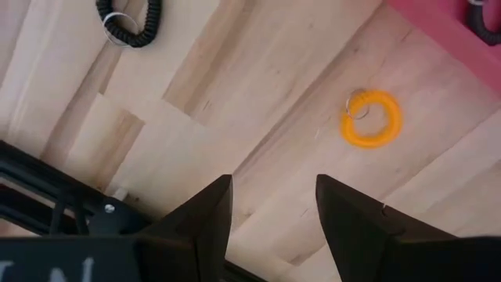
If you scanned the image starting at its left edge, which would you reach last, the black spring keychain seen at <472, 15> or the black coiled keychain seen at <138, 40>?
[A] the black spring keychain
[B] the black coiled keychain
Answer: A
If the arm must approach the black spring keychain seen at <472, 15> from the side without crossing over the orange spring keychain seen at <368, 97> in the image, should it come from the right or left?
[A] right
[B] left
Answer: A
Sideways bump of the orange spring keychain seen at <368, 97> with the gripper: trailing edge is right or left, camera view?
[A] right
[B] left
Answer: B
